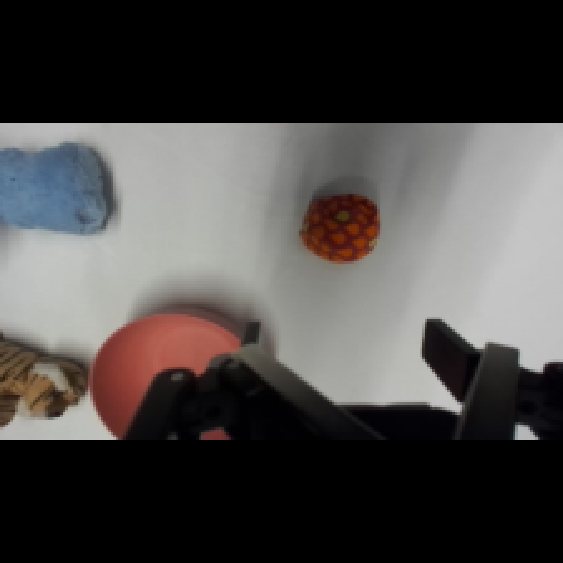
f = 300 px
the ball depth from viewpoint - 253 mm
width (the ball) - 64 mm
